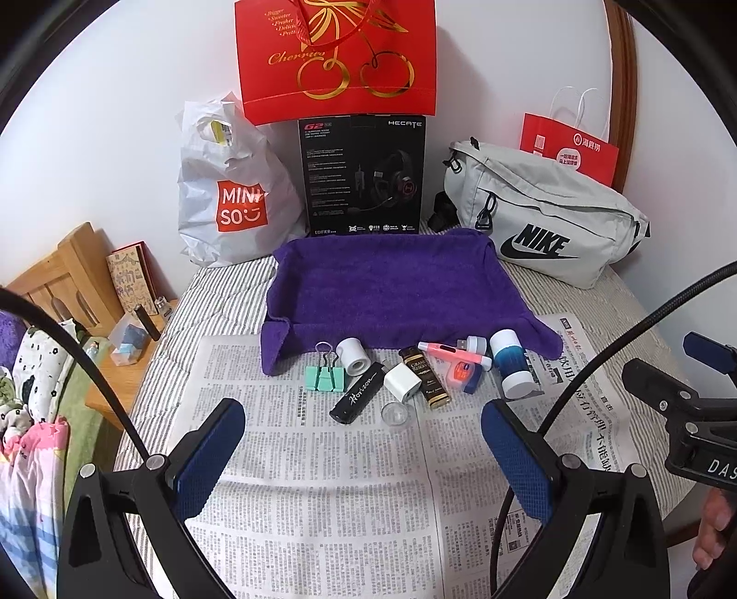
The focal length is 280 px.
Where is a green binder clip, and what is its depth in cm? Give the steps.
Location: (323, 377)
Edges: (305, 367), (341, 367)
Size in pixels = 341 - 305 = 36 px
Physical size ≈ 3.9 cm
Depth = focal length * physical size / size in pixels = 280 * 3.9 / 36 = 30.3 cm
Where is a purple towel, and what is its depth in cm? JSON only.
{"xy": [392, 292], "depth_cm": 40.2}
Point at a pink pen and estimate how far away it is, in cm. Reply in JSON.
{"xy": [443, 352], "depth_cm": 31.0}
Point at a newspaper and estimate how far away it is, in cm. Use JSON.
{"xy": [316, 506], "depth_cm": 20.4}
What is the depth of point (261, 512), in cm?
19.7
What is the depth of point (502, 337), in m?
0.30
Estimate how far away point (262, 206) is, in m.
0.40
